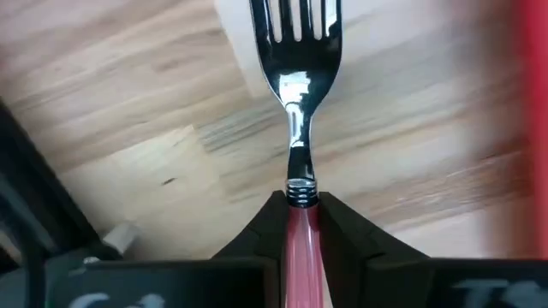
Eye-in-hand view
depth from camera for point x=243, y=168
Report lengths in inches.
5.3 inches
What's the camera depth reading for point x=436, y=231, in inches?
5.7 inches
Can you tell if point x=478, y=126 is closer to the camera than point x=430, y=251?
yes
What's the camera's distance to point x=516, y=219, in inches?
5.5 inches
In this picture, how far from the camera is point x=455, y=187, in inches?
5.3 inches
How far does point x=429, y=242 lie from the point of view of this shot, in inches?
5.8 inches
distance point x=478, y=126 and point x=430, y=251
Report lengths in inches.
2.8 inches
What is the direct line distance between point x=455, y=187 and point x=243, y=168, in inches?
4.1 inches
